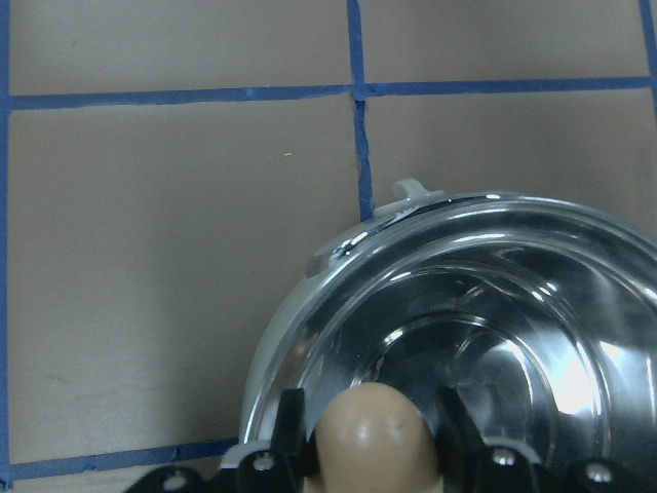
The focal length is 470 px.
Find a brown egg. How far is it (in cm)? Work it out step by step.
Pixel: (376, 435)
Edges: (316, 437), (432, 437)
Size in pixels = 432 - 316 = 116 px
Actual size ≈ 3.5 cm
Distance from the camera = focal length × actual size / size in pixels = 470 × 3.5 / 116 = 14.2 cm
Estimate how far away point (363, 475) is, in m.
0.133
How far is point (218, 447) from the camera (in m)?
0.308
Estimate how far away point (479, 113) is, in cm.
35.3
